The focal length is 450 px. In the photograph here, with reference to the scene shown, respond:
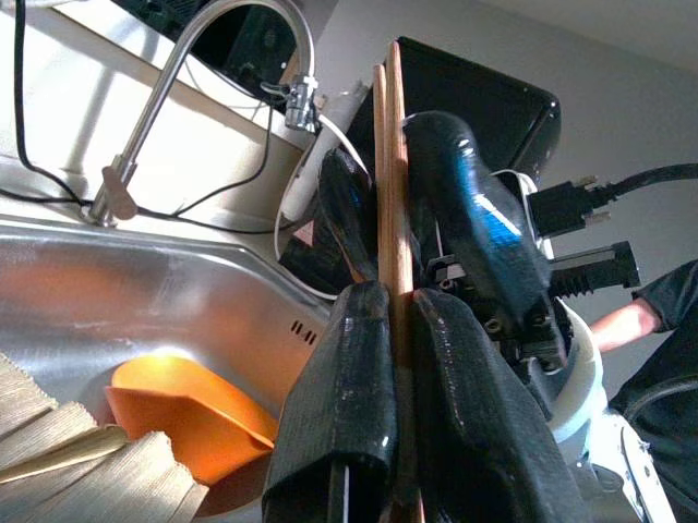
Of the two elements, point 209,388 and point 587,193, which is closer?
point 587,193

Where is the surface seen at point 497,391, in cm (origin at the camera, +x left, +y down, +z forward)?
(-2.1, 1.8, 6.3)

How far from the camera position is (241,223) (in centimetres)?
83.2

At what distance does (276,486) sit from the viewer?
0.06 metres

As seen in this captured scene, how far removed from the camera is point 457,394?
6.2 cm

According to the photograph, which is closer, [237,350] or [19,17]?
[19,17]

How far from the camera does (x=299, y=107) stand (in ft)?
1.46

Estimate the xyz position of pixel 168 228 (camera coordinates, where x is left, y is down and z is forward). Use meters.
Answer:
(0.271, -0.056, 0.646)

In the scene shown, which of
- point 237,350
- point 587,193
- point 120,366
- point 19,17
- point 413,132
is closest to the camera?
point 413,132

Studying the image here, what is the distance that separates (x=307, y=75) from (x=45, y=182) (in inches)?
12.86

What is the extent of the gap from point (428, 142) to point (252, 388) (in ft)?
2.05

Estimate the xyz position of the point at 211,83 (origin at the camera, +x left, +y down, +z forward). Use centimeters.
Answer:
(19.1, -24.7, 58.9)

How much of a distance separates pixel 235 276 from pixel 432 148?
59.6 cm

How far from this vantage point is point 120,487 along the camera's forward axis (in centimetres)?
23.4

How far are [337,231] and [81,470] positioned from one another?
211mm

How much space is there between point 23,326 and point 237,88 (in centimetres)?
40.9

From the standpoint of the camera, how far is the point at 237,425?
43.8cm

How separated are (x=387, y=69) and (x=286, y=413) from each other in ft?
0.40

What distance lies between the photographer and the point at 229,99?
25.34 inches

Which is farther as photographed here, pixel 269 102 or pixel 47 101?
pixel 269 102

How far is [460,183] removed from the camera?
10.9 centimetres

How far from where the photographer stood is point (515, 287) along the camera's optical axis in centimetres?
11.9

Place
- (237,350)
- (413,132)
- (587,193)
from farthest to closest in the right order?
1. (237,350)
2. (587,193)
3. (413,132)
